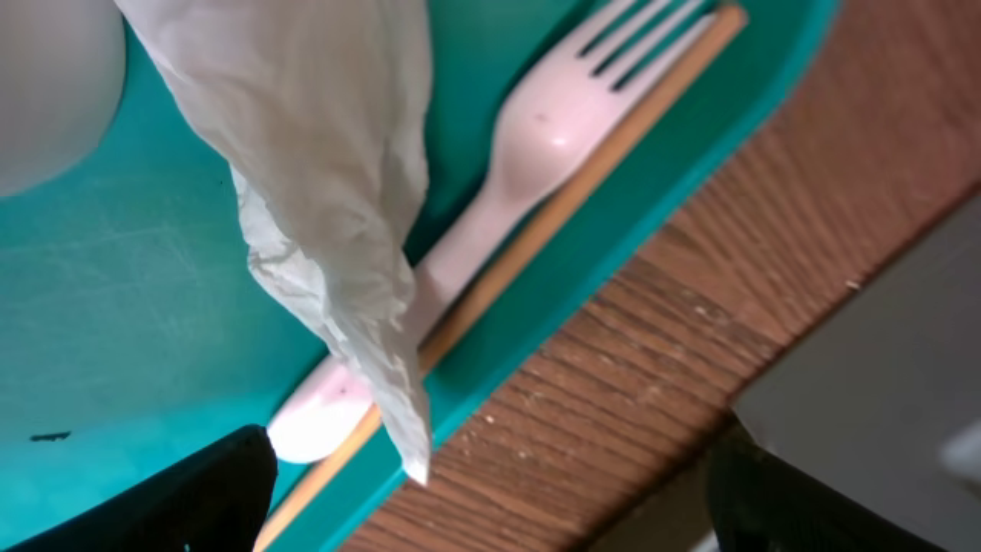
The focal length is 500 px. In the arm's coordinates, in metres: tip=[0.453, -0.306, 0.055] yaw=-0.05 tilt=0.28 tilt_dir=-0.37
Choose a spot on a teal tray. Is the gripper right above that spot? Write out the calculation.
Teal tray: at (155, 354)
Spot straight below the gripper: (443, 316)
Gap right in the picture: about -0.074 m
Gap up in the picture: about -0.006 m
Picture right, in the arm's axes = (cos(yaw), sin(yaw)) = (cos(-0.05), sin(-0.05)) = (0.999, -0.050)
Picture up, in the arm's axes = (-sin(yaw), cos(yaw)) = (0.050, 0.999)
Move = gap right * picture right + gap up * picture up = -0.074 * (0.999, -0.050) + (-0.006) * (0.050, 0.999) = (-0.074, -0.002) m
New position = tip + move = (0.453, -0.306) + (-0.074, -0.002) = (0.379, -0.308) m
Length of the move = sqrt((-0.074)^2 + (-0.002)^2) = 0.074 m
Lined up (within 0.02 m)? 0.074 >= 0.02, so no
